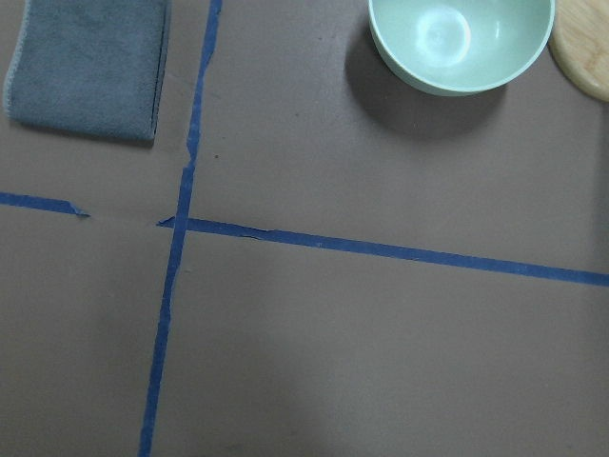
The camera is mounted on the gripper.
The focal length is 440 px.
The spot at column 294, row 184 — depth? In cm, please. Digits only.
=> 35.9
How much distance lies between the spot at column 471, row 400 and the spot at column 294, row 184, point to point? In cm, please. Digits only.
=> 22.7
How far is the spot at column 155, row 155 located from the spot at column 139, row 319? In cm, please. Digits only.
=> 13.2
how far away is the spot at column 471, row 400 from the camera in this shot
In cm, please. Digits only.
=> 35.7
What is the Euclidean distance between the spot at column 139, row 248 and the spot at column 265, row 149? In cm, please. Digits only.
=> 12.9
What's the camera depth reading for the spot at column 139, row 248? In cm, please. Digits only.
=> 35.3
